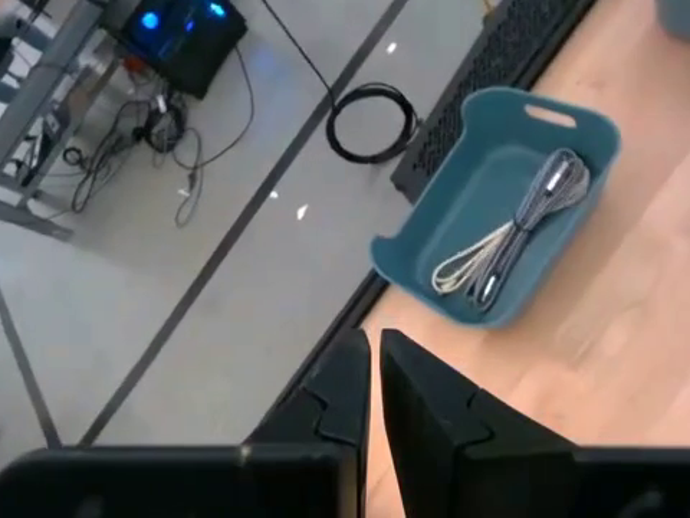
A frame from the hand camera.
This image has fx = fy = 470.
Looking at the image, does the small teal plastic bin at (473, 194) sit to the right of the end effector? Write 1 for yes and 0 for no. 1
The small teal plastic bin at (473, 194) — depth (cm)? 48.0cm.
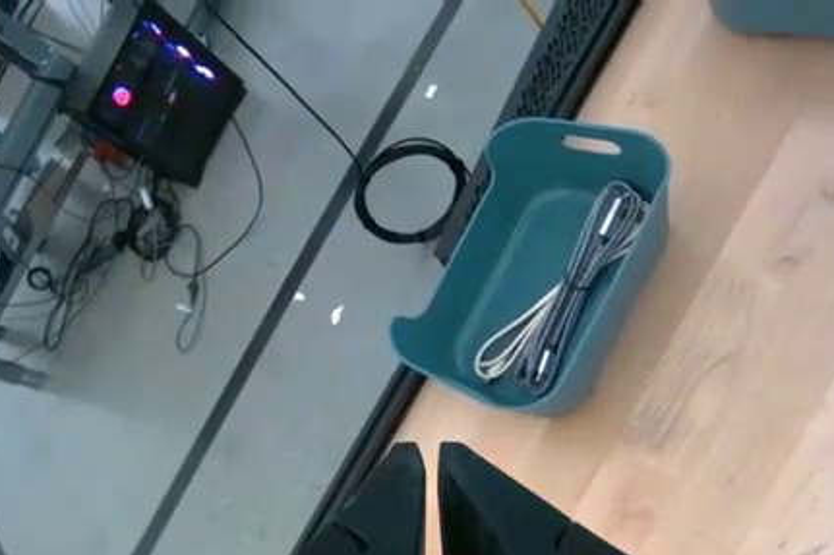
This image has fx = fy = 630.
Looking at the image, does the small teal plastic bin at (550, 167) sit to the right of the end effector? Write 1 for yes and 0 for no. 1
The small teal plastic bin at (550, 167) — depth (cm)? 48.8cm.
